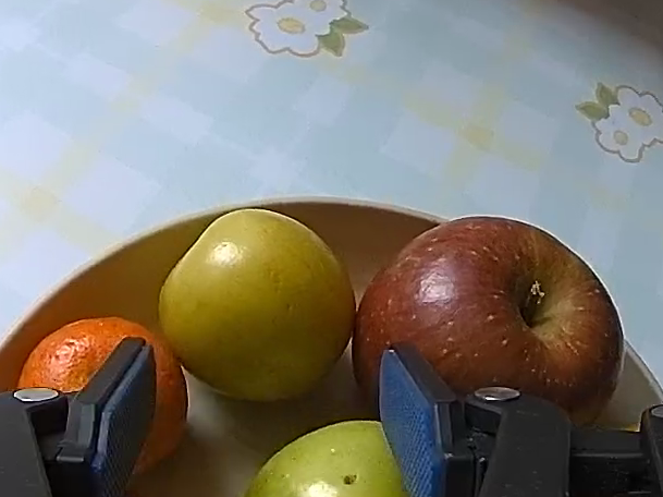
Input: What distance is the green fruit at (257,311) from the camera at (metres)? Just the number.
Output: 0.180
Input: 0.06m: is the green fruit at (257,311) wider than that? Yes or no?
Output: no
